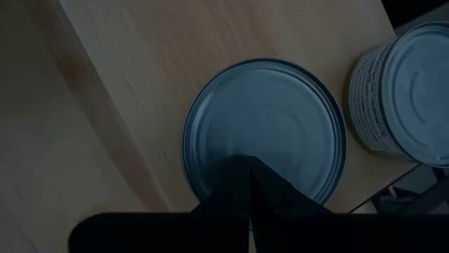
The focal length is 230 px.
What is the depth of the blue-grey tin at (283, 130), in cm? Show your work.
Physical size ≈ 9.3 cm
Opposite edges: (183, 127), (345, 133)
Size in pixels = √((345 - 183)² + (133 - 127)²) = 162 px
Distance from the camera = focal length · physical size / size in pixels = 230 · 9.3 / 162 = 13.2 cm
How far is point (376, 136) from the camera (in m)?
0.136
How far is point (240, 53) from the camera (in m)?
0.138
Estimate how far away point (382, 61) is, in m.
0.127
